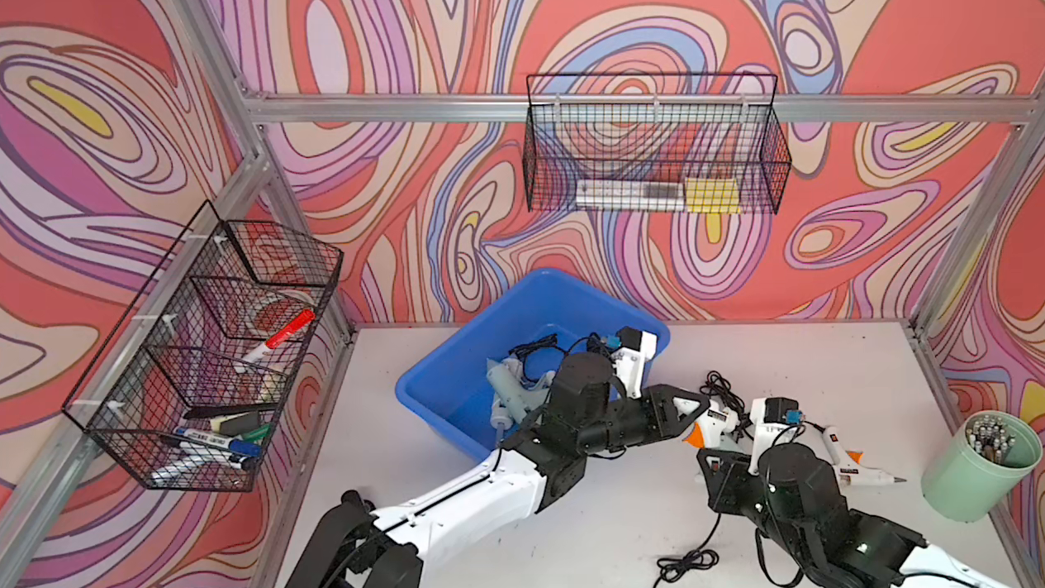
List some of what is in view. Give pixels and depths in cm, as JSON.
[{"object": "white box in basket", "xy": [644, 194], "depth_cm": 84.8}]
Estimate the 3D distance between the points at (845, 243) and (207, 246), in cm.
103.6
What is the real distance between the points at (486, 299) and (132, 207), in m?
0.599
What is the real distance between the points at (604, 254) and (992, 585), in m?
0.830
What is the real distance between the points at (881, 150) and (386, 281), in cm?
92.4
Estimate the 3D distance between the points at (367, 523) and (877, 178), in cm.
96.9
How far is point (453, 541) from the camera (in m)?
0.513
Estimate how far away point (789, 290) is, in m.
1.214
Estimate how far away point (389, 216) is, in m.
1.078
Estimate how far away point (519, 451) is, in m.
0.633
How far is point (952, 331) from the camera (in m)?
1.178
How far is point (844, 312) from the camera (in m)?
1.267
